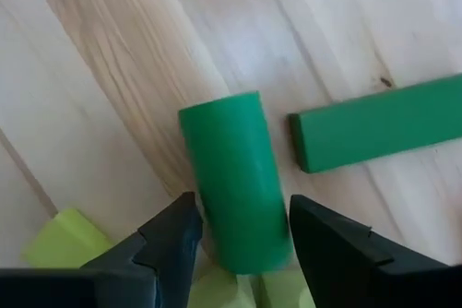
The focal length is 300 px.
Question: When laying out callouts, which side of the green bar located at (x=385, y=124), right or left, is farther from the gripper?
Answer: right

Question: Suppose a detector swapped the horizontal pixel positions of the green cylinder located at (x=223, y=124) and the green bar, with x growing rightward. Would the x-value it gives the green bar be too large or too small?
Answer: too small

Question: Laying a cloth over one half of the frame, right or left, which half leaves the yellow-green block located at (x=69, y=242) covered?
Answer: left

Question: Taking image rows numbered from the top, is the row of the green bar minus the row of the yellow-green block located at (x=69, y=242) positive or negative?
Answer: negative

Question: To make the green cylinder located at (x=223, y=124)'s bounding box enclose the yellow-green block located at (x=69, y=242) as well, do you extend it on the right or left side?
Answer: left

